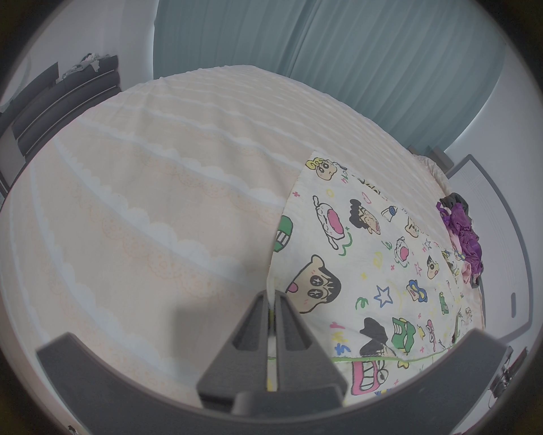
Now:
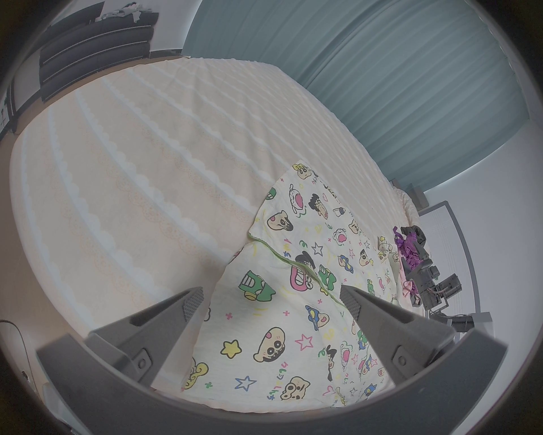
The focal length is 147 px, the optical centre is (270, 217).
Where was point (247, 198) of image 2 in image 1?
[237, 256]
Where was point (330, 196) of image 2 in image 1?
[372, 194]
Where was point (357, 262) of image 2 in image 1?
[426, 277]
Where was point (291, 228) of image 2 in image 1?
[337, 288]
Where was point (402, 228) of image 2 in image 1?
[442, 201]
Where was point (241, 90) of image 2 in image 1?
[209, 91]
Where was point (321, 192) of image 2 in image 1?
[360, 192]
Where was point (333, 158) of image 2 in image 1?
[351, 139]
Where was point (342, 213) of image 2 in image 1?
[393, 214]
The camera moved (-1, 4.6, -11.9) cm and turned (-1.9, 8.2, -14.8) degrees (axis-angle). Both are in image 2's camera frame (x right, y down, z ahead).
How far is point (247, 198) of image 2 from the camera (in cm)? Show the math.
Same point in image 1: (237, 256)
Lens distortion: small
Corrected for the turn = (237, 256) rotated by (1.9, -8.2, 14.8) degrees = (206, 240)
Parallax in y = 240 − 198 = 42 px
Pixels from centre = 240 − 217 = 23 px
Depth = (focal length × move down − pixels from centre × move ahead) / parallax = (147 × 4.6 − 23 × (-11.9)) / 42 = (676.2 − (-273.7)) / 42 = 949.9 / 42 = 22.6 cm
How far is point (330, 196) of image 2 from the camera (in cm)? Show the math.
Same point in image 1: (372, 194)
Lens distortion: too large to triangulate
Depth by eye ≈ 34.7 cm
